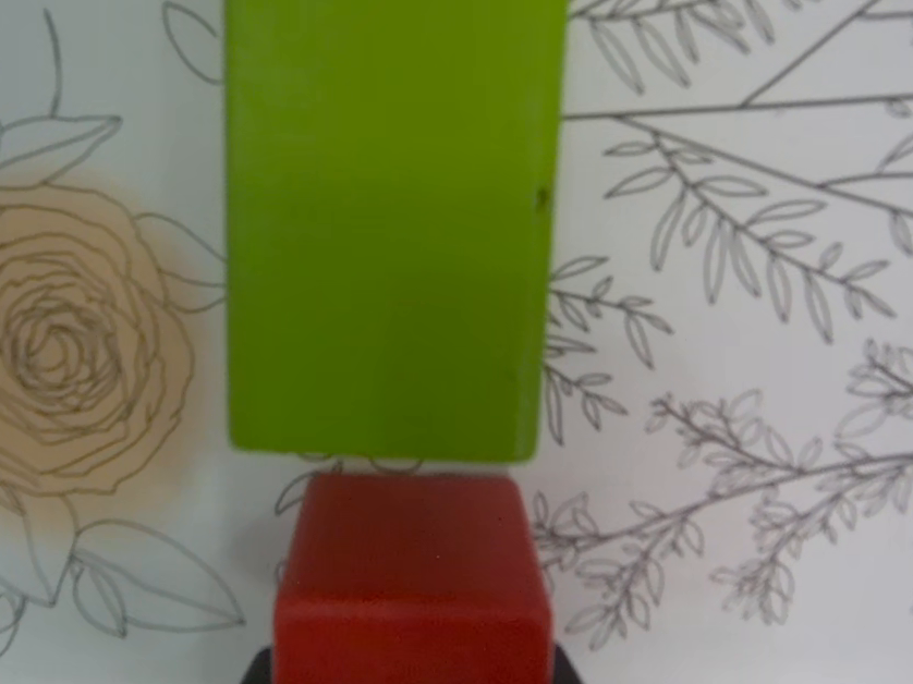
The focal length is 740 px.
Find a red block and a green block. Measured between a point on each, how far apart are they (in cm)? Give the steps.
Red block: pixel (412, 599), depth ≈ 7.6 cm
Green block: pixel (392, 66), depth ≈ 6.3 cm
Offset in the image plane ≈ 4.8 cm
Depth offset = 7.6 − 6.3 = 1.3 cm
Straight-line distance = √(offset in the image plane² + depth offset²) = √(4.8² + 1.3²) = 5.0 cm
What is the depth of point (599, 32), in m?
0.090
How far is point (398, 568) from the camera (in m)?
0.081
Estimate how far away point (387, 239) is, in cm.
6.6
